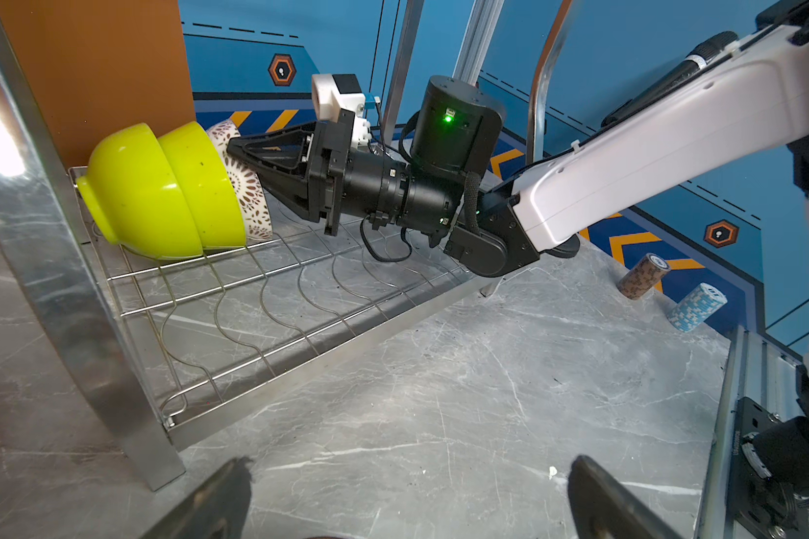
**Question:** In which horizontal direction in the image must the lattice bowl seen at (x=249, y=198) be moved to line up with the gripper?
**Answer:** right

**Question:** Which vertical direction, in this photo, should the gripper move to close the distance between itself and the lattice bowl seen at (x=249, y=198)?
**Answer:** up

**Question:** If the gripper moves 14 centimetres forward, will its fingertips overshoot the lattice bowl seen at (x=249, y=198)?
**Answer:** no

